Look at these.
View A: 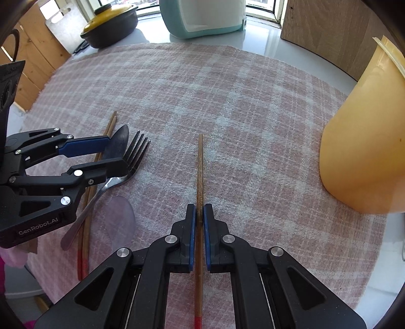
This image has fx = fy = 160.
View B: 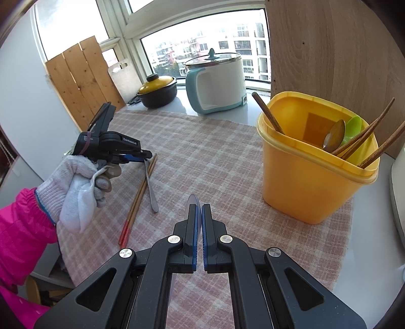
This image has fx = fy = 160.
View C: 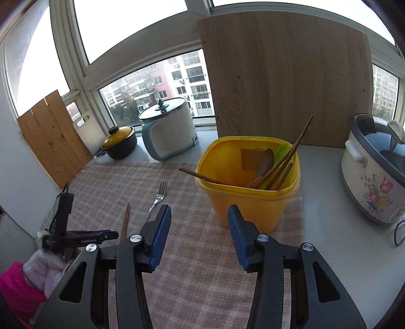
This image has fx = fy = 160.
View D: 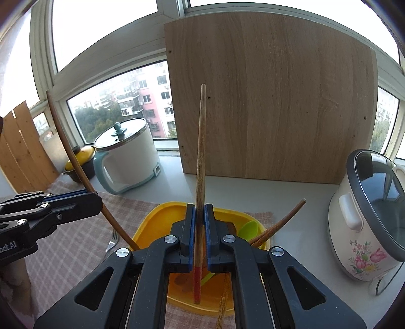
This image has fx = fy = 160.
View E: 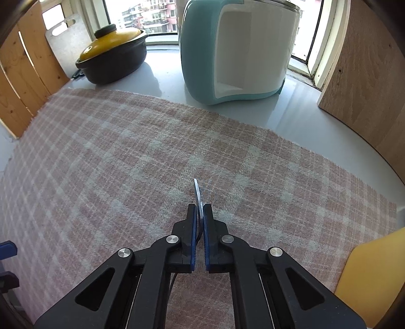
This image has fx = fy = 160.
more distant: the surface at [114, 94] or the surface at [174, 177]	the surface at [114, 94]
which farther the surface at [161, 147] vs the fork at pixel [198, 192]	the surface at [161, 147]
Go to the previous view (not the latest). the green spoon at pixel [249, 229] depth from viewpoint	16 centimeters
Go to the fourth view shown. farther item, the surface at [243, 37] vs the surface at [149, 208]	the surface at [149, 208]
